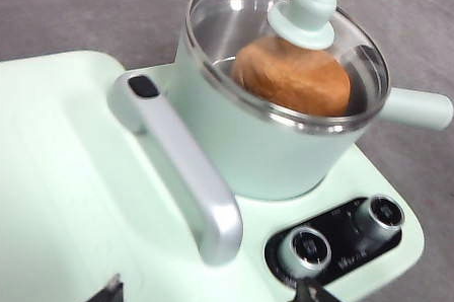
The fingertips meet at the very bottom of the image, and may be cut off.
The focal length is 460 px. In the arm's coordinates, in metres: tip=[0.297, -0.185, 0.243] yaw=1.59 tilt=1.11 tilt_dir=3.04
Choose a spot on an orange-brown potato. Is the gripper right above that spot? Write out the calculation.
Orange-brown potato: pixel (294, 75)
Where the gripper would land: below the picture
Gap right in the picture ≈ 0.075 m
Gap up in the picture ≈ 0.219 m
Picture right, in the arm's axes = (cos(yaw), sin(yaw)) = (cos(1.59), sin(1.59)) = (-0.019, 1.000)
Picture up, in the arm's axes = (-sin(yaw), cos(yaw)) = (-1.000, -0.019)
Move = gap right · picture right + gap up · picture up = 0.075 · (-0.019, 1.000) + 0.219 · (-1.000, -0.019) = (-0.220, 0.071) m
Target = tip + move = (0.297, -0.185) + (-0.220, 0.071) = (0.077, -0.114) m
Distance to move = √((-0.220)² + 0.071²) = 0.231 m
Lined up (within 0.02 m)? 0.231 ≥ 0.02, so no
